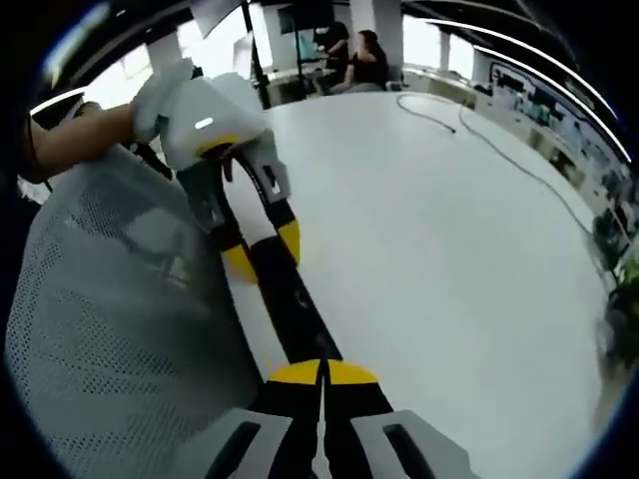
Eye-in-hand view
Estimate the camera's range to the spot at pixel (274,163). Close to 16.3 cm.
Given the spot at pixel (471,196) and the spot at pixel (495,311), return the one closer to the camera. The nearer one is the spot at pixel (495,311).
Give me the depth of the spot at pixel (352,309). Looks like 18.8 cm.
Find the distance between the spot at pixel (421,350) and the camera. That's 15.8 cm.
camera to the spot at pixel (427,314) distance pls The spot at pixel (427,314) sits about 17.7 cm away.
